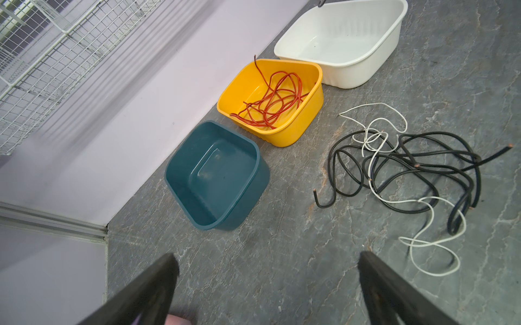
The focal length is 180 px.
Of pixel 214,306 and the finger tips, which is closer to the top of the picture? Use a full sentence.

The finger tips are nearer the top of the picture than pixel 214,306.

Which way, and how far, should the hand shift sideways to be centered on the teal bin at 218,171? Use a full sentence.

The off-center distance of the teal bin at 218,171 from the gripper centerline is 0.103 m to the left.

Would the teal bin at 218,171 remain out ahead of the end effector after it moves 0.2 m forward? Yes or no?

Yes.

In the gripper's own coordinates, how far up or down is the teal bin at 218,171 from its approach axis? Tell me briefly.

You'd move 0.127 m down.

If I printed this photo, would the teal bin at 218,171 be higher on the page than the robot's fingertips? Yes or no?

Yes.

